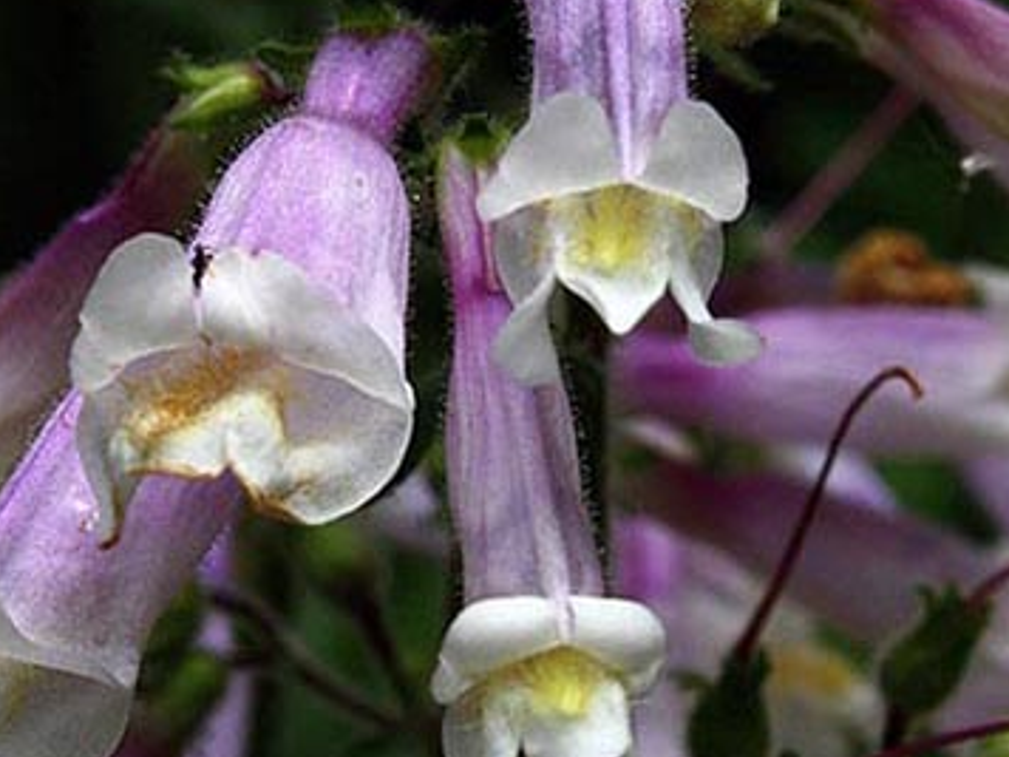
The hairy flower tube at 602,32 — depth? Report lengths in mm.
About 171 millimetres
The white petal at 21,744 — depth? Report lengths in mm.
About 168 millimetres
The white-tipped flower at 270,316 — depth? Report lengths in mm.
About 163 millimetres
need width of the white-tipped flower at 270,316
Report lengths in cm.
About 1.1 centimetres
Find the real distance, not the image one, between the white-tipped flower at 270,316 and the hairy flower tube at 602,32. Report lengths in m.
About 0.017 metres
